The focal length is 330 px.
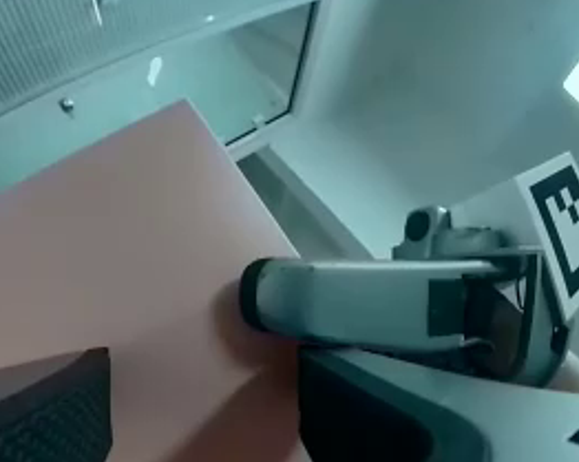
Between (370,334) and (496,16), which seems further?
(496,16)

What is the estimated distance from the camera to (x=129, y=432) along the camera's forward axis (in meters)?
0.08

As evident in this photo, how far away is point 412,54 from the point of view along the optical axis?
2272 millimetres

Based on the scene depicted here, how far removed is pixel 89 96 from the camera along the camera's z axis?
1.78 meters

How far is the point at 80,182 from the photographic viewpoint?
98 mm

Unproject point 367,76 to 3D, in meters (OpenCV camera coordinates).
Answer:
(0.674, -1.222, 2.573)

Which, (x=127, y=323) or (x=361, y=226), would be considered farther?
(x=361, y=226)

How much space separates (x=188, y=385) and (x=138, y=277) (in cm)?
3.6

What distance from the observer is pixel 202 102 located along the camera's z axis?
194.6 centimetres

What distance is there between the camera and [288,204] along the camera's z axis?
3.90 metres

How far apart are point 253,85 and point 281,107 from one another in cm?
27.7

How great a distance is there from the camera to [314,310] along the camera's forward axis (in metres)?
0.10

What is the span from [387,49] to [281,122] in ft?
3.46

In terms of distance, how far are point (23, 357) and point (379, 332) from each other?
110mm

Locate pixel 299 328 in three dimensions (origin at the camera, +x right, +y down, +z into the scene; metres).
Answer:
(0.003, 0.029, 0.101)

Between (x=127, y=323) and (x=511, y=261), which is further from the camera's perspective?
(x=511, y=261)

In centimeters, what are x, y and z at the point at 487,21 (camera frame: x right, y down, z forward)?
(124.7, -118.5, 172.1)

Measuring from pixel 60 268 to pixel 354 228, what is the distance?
7.228 ft

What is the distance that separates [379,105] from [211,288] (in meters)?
3.03

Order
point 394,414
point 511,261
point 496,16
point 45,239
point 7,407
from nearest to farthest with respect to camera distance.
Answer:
point 7,407
point 394,414
point 45,239
point 511,261
point 496,16

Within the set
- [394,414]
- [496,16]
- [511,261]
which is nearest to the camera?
[394,414]

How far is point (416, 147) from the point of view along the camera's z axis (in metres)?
2.69

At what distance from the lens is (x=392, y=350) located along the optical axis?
108mm
